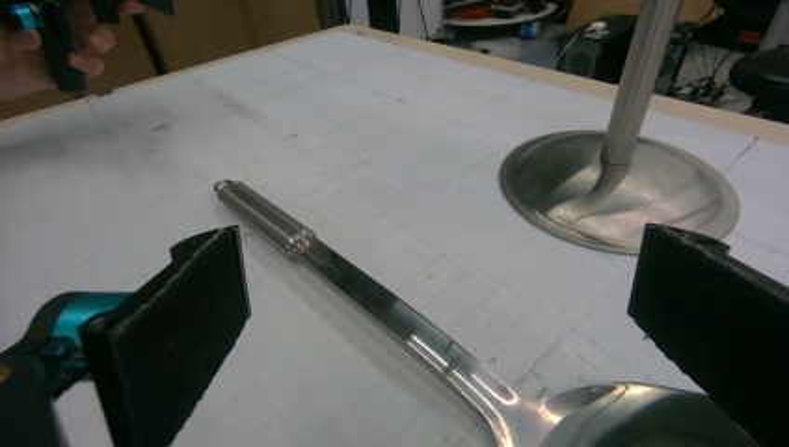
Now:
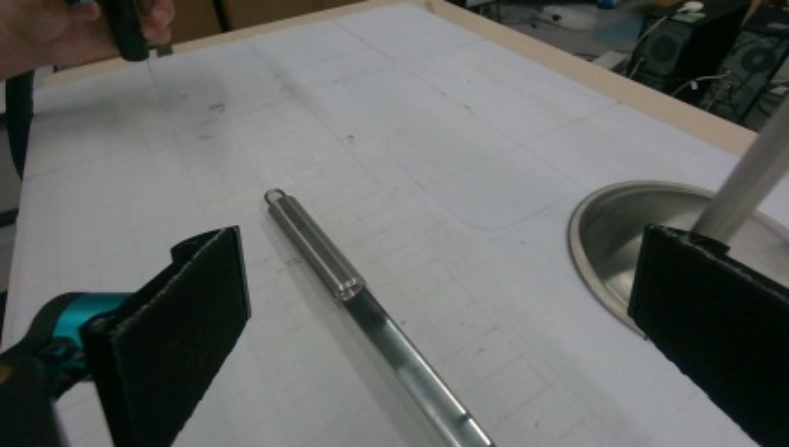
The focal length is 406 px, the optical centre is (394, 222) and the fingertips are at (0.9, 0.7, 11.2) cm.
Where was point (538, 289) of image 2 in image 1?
[479, 223]
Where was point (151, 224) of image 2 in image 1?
[100, 226]
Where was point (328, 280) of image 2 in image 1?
[280, 237]
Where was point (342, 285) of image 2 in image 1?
[292, 238]
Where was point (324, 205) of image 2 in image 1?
[273, 189]
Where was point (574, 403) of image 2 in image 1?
[518, 301]
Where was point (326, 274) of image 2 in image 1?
[278, 233]
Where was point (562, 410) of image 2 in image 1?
[509, 308]
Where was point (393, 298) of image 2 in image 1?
[346, 249]
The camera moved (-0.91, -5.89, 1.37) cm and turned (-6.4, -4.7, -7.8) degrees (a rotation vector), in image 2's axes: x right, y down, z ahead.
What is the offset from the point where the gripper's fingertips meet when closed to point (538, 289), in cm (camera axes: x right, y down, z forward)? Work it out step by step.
In image 1: (479, 223)
Lens distortion: small
With the camera's turn undone = (479, 223) rotated by (6.4, 4.7, 7.8) degrees = (517, 191)
Disparity in y = 191 - 289 = -98 px
Pixels from centre = 191 - 222 = -31 px
Depth = (focal length * move down - pixels from centre * move ahead) / disparity = (406 * (-5.89) - (-31) * 1.37) / (-98) = (-2391.34 - (-42.47)) / (-98) = -2348.87 / (-98) = 24.0 cm
Right of the camera = (x - centre x) * depth / focal length = (538 - 394) * 24.0 / 406 = 8.5 cm
Down from the camera = (y - centre y) * depth / focal length = (289 - 222) * 24.0 / 406 = 4.0 cm
Offset = (right, down, depth) - fingertips = (8.5, 4.0, 24.0) - (0.9, 0.7, 11.2) = (7.6, 3.3, 12.8) cm
If I closed now, would that point be between the fingertips? no
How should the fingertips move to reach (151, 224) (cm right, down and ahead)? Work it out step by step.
In image 1: (100, 226)
Lens distortion: small
With the camera's turn undone = (100, 226) rotated by (6.4, 4.7, 7.8) degrees = (150, 145)
Disparity in y = 145 - 224 = -79 px
Pixels from centre = 145 - 222 = -77 px
Depth = (focal length * move down - pixels from centre * move ahead) / disparity = (406 * (-5.89) - (-77) * 1.37) / (-79) = (-2391.34 - (-105.49)) / (-79) = -2285.85 / (-79) = 28.9 cm
Right of the camera = (x - centre x) * depth / focal length = (151 - 394) * 28.9 / 406 = -17.3 cm
Down from the camera = (y - centre y) * depth / focal length = (224 - 222) * 28.9 / 406 = 0.1 cm
Offset = (right, down, depth) - fingertips = (-17.3, 0.1, 28.9) - (0.9, 0.7, 11.2) = (-18.2, -0.6, 17.7) cm
If I closed now, would that point be between the fingertips? no
